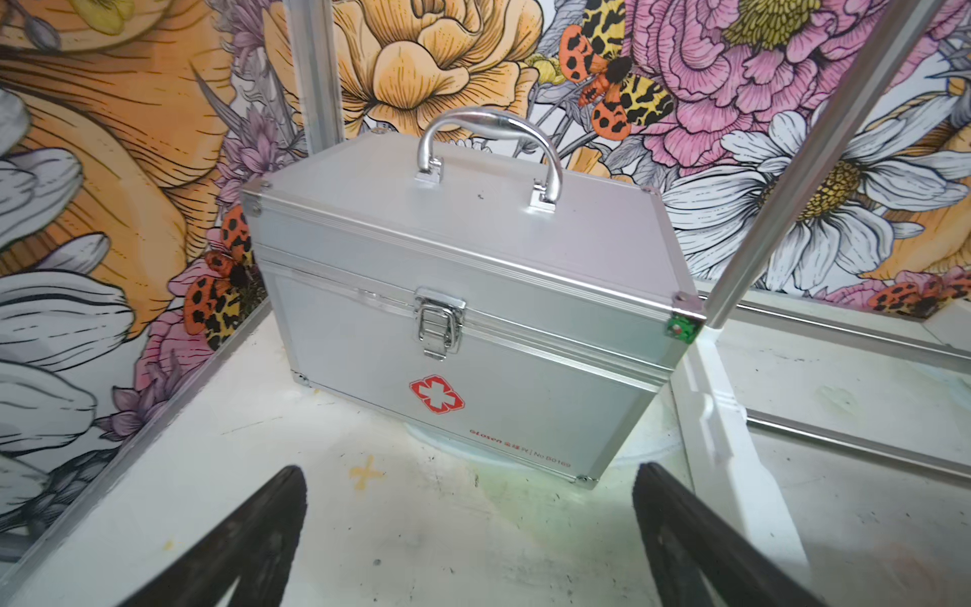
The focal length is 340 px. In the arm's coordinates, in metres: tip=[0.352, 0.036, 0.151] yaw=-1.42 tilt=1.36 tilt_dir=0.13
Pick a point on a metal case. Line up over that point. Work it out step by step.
Metal case: pixel (490, 314)
Where the gripper would land: below the picture
Gap right in the picture ≈ 0.011 m
Gap up in the picture ≈ 0.089 m
Picture right, in the arm's axes = (cos(yaw), sin(yaw)) = (cos(-1.42), sin(-1.42)) = (0.150, -0.989)
Picture up, in the arm's axes = (-sin(yaw), cos(yaw)) = (0.989, 0.150)
Move = gap right × picture right + gap up × picture up = 0.011 × (0.150, -0.989) + 0.089 × (0.989, 0.150) = (0.090, 0.002) m
Goal = tip + move = (0.352, 0.036) + (0.090, 0.002) = (0.442, 0.038) m
Length of the move = √(0.090² + 0.002²) = 0.090 m
Lined up already (within 0.02 m)? 0.090 ≥ 0.02, so no
